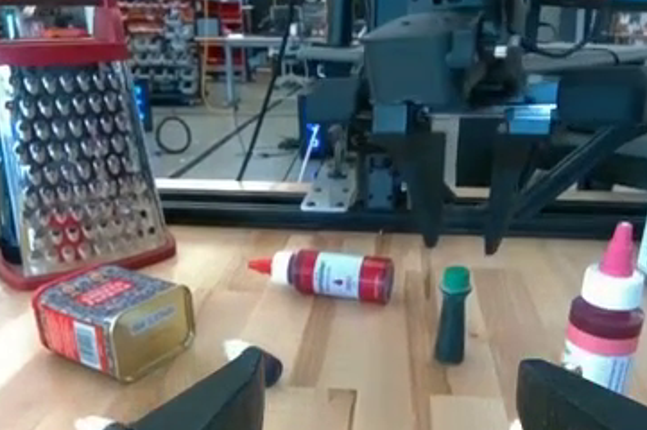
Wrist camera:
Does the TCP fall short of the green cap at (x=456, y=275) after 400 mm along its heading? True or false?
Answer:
False
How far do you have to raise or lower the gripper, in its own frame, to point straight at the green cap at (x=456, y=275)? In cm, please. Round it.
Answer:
Down by 7 cm
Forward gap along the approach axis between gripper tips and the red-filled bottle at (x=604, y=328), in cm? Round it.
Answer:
16 cm
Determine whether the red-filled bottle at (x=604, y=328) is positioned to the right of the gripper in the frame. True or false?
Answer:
True
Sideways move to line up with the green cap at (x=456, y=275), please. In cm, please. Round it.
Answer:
Right by 6 cm
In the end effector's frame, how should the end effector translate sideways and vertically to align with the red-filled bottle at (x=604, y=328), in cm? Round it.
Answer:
Right by 12 cm and down by 6 cm
